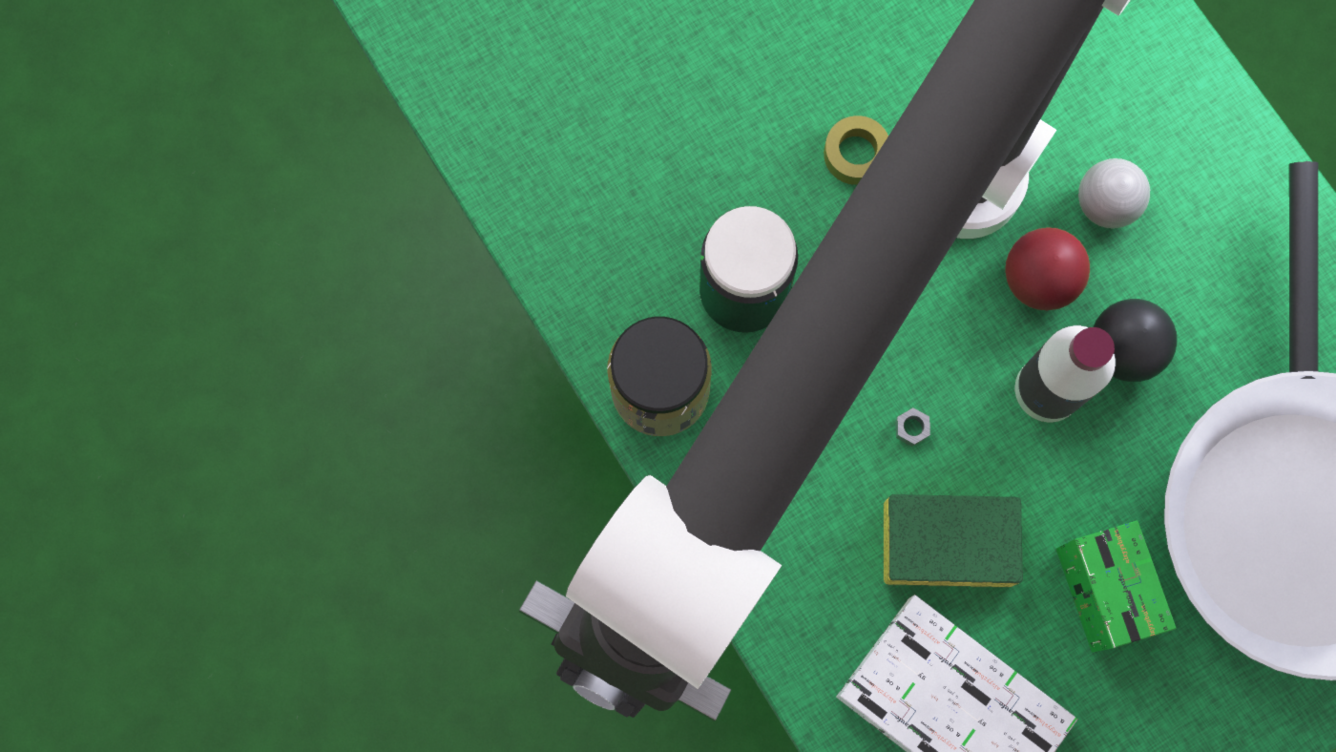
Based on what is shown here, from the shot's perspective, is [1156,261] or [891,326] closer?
[891,326]

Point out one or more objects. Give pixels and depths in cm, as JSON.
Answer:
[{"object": "box", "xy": [1116, 587], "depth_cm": 126.4}, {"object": "cap", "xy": [597, 691], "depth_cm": 105.7}]

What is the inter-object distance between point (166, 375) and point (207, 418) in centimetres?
8.3

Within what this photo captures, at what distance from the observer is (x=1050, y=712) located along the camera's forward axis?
1.275 meters

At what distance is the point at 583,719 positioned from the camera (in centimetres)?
215.9

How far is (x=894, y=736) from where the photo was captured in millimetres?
1272

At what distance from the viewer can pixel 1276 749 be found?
1303 mm

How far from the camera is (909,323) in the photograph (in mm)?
1377

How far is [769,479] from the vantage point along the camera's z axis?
0.802 m

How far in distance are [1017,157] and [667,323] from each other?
0.959ft

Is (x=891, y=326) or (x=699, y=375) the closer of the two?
(x=891, y=326)

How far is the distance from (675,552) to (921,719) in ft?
1.807

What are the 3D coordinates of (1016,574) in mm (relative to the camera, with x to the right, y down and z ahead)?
(269, 153, 1293)

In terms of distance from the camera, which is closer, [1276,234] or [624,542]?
[624,542]

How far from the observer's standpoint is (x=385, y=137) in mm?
2326

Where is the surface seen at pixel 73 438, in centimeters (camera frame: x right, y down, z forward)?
(-79.5, 8.4, 223.9)

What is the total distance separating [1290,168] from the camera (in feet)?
4.376

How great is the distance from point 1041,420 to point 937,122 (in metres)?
0.586
